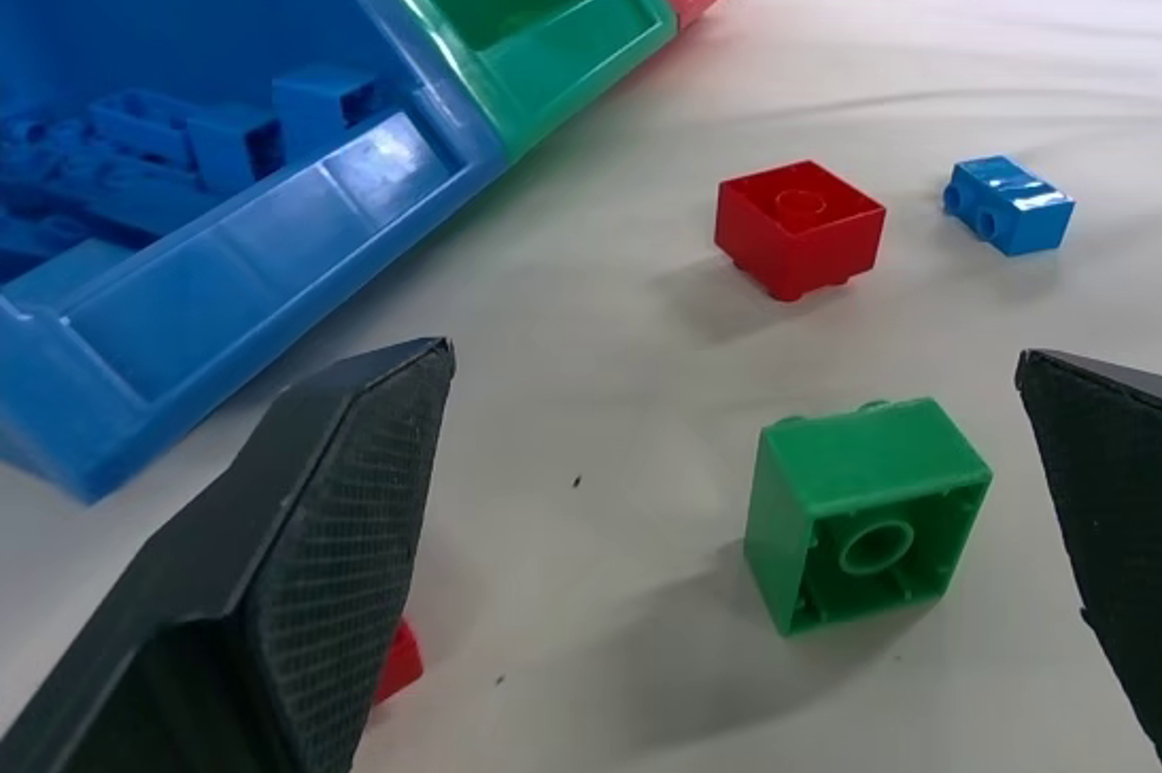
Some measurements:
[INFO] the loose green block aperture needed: 4.3 cm.
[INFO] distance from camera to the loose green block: 13.3 cm.
